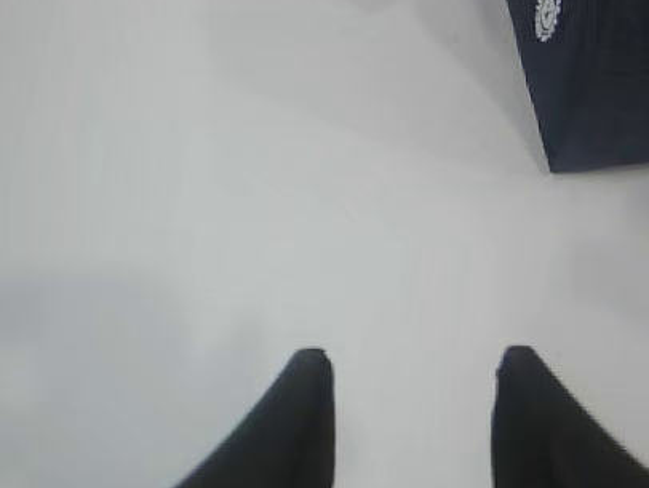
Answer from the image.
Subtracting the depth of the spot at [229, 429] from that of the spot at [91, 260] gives 6.9cm.
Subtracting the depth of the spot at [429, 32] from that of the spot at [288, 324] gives -9.6cm.
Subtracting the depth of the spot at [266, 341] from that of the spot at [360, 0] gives 12.7cm.
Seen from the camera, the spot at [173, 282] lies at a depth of 43.9cm.
